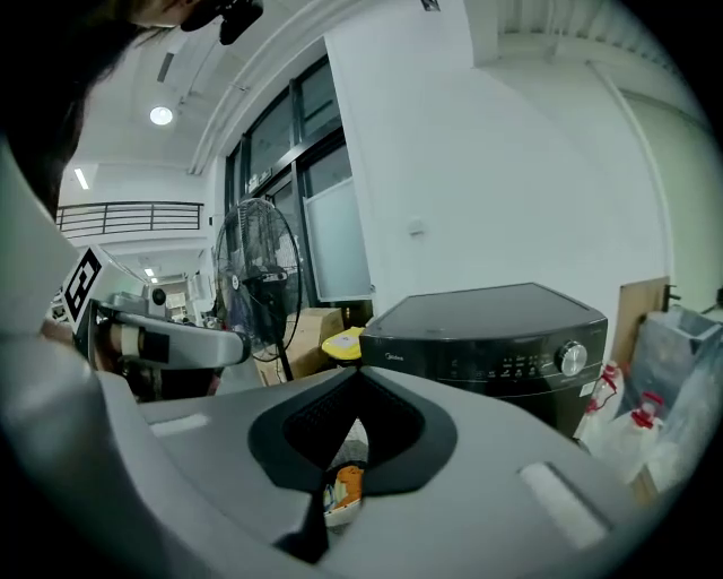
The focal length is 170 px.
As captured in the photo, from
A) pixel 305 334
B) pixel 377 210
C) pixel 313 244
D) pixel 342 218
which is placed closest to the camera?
pixel 377 210

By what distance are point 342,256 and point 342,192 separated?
25.97 inches

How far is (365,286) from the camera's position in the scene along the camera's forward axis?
1.671 metres

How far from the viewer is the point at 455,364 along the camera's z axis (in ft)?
0.990

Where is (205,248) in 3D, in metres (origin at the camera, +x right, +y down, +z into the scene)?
(-3.815, -0.930, 3.372)

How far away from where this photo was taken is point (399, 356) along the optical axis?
37.6 cm

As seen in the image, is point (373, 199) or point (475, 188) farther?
point (373, 199)

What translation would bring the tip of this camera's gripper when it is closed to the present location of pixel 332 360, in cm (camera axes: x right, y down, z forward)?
(-16.8, 46.0, 100.6)

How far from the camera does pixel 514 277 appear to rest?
2.480ft

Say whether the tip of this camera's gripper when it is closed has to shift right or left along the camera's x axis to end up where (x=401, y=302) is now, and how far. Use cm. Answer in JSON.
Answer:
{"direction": "right", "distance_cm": 20.0}

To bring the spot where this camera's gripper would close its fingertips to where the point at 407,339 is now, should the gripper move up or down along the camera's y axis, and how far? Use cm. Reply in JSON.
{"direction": "down", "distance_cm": 6.7}

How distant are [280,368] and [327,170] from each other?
205.6cm

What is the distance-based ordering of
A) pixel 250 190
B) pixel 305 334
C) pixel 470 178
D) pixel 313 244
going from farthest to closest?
pixel 250 190
pixel 313 244
pixel 305 334
pixel 470 178

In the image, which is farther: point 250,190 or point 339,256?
point 250,190

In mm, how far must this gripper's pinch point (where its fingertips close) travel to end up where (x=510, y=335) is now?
321

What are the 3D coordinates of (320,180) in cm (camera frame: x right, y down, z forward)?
(-45.5, -126.1, 184.0)

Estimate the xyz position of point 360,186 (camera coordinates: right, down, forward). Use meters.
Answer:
(0.020, -0.724, 1.143)

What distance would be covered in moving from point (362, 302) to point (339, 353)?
89.9 centimetres

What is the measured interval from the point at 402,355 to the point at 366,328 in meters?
0.139

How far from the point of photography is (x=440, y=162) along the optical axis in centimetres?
85.6

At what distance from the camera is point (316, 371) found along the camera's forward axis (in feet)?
4.116

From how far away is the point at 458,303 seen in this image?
533 mm

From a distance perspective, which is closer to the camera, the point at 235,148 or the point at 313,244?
the point at 313,244

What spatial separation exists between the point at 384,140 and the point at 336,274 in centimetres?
130.8

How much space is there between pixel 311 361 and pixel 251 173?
11.757 feet

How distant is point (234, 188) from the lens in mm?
2986

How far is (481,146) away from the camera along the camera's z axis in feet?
2.312
